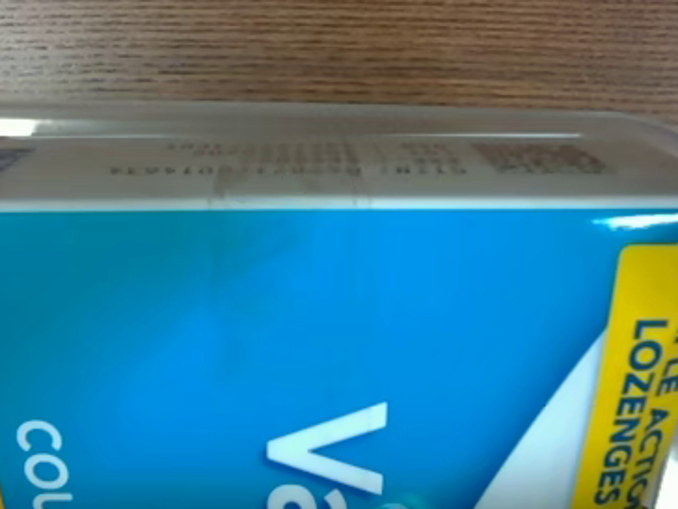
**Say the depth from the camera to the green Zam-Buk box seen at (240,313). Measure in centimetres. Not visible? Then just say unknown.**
unknown

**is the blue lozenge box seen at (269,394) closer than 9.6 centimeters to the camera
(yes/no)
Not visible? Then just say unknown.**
Yes

